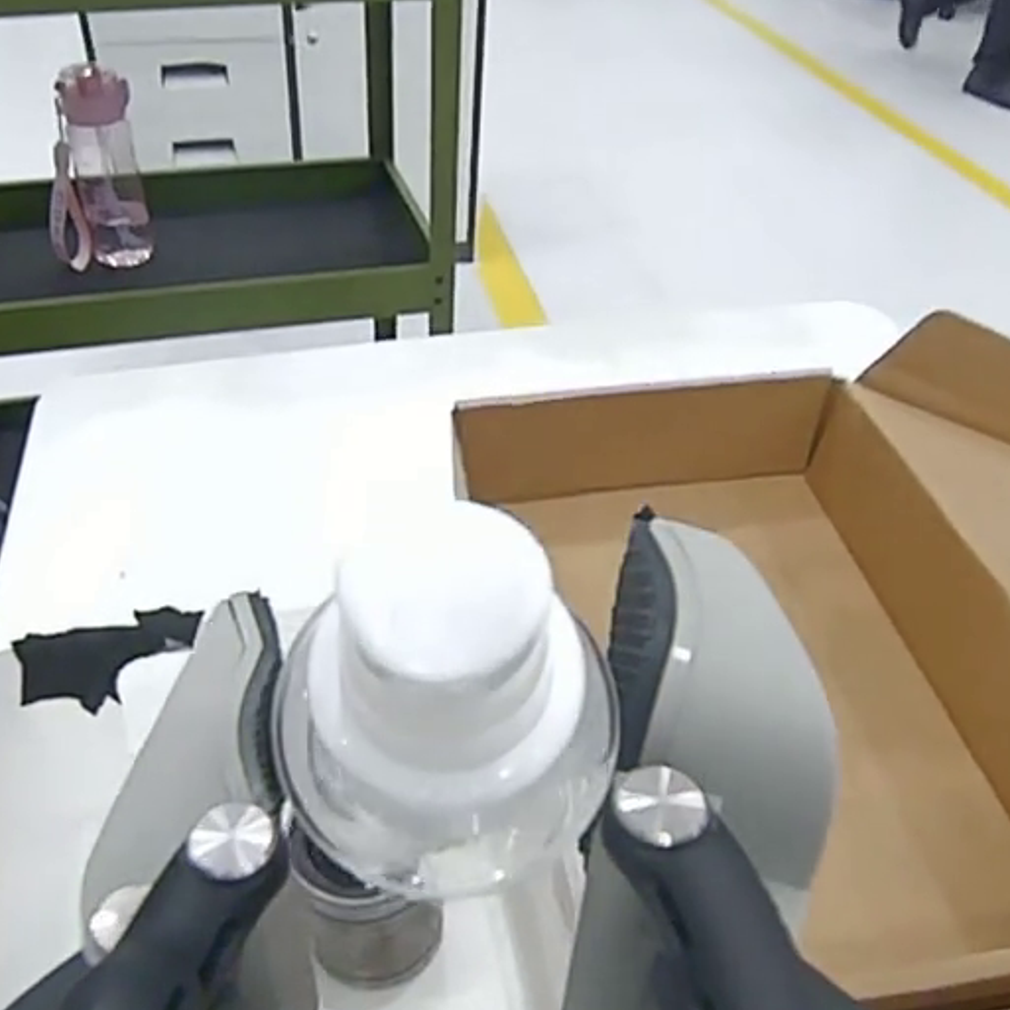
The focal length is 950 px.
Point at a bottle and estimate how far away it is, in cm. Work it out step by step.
Pixel: (95, 215)
Edge pixels: (94, 66), (103, 265)
Size in pixels = √((103 − 94)² + (265 − 66)²) = 199 px
Real size ≈ 21.7 cm
Depth = focal length × real size / size in pixels = 950 × 21.7 / 199 = 103.6 cm
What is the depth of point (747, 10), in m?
3.50
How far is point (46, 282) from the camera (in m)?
1.08
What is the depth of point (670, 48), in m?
3.14
